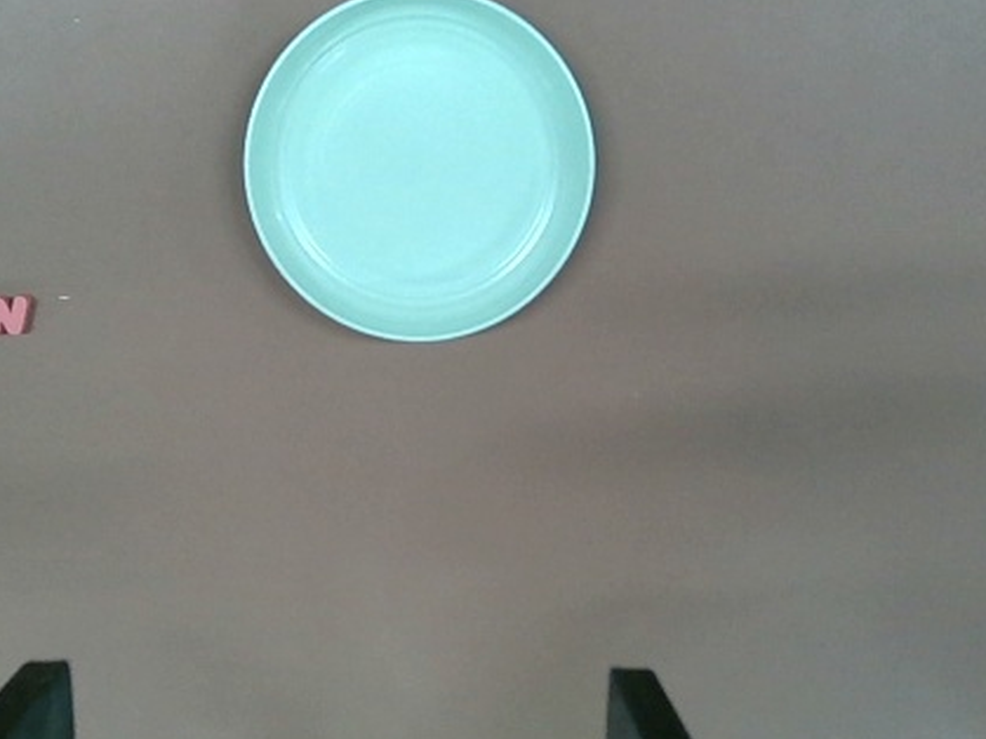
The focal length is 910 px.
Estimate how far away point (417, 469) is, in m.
0.599
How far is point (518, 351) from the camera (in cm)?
57.5
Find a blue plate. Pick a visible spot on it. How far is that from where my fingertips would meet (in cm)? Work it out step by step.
Where the fingertips would meet: pixel (348, 688), depth ≈ 16.4 cm
Blue plate: pixel (420, 151), depth ≈ 53.5 cm
Ahead = object depth - fingertip depth = 53.5 - 16.4 = 37.1 cm
Right of the fingertips ≈ 1.8 cm
Down from the fingertips ≈ -18.0 cm
Total distance = √(ahead² + right² + down²) = √(37.1² + 1.8² + (-18.0)²) = 41.3 cm
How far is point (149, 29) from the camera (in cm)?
51.9
